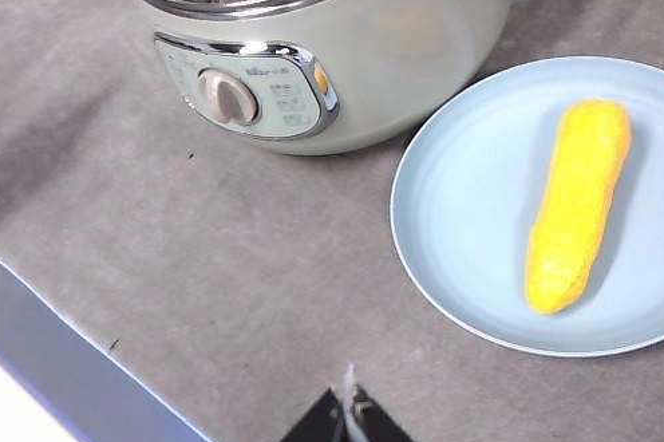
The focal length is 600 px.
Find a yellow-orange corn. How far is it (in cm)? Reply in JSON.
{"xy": [577, 200], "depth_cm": 32.6}
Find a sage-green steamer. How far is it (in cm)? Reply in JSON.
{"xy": [417, 46], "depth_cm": 34.6}
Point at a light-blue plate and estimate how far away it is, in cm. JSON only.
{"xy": [457, 221], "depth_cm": 37.5}
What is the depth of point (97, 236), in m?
0.46
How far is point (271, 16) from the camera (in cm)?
31.4
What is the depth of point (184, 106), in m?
0.50
